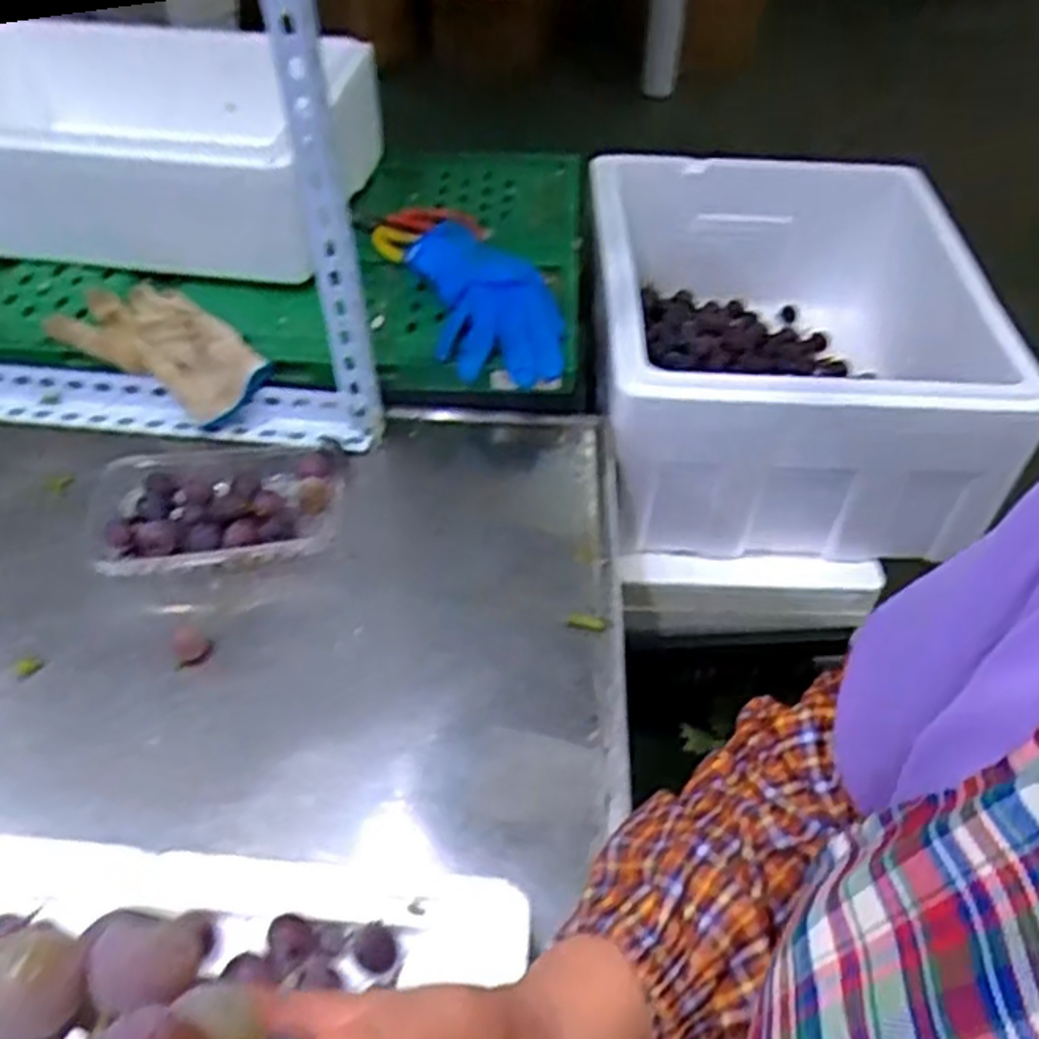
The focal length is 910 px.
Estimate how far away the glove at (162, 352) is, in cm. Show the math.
Edges: (87, 296), (251, 392)
Real span: about 16.4 cm
Span in the image = sqrt((251 - 87)^2 + (392 - 296)^2) = 190 px
Depth = focal length * real span / span in the image = 910 * 16.4 / 190 = 78.5 cm
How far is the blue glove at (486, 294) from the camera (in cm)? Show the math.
Edges: (466, 228), (467, 384)
Real span: about 13.8 cm
Span in the image = sqrt((467 - 466)^2 + (384 - 228)^2) = 156 px
Depth = focal length * real span / span in the image = 910 * 13.8 / 156 = 80.5 cm
